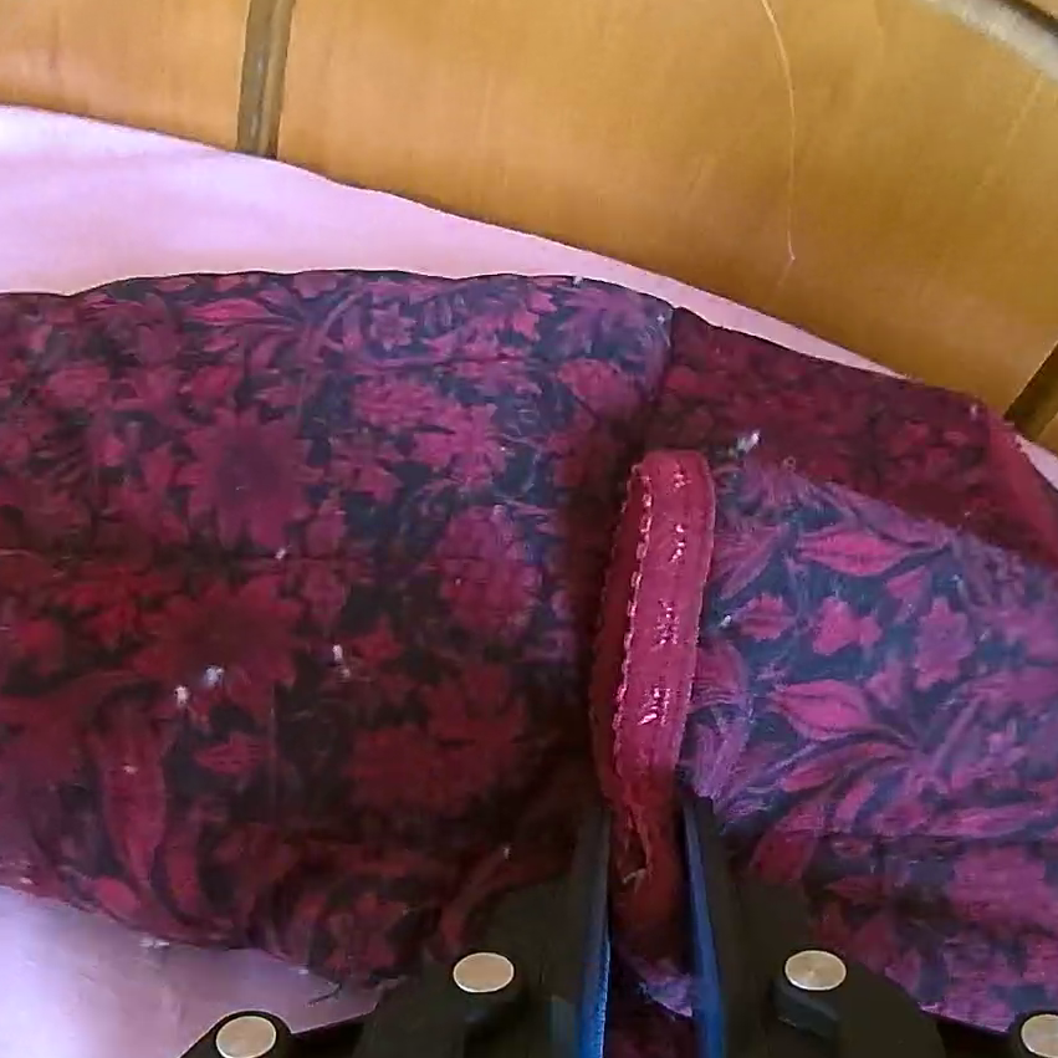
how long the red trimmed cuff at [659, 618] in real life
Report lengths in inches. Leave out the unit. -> 3
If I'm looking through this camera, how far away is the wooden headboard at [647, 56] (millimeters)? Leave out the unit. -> 222
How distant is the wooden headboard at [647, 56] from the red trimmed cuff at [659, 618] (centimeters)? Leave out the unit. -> 23
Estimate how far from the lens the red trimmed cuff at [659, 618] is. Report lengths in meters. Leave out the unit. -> 0.12
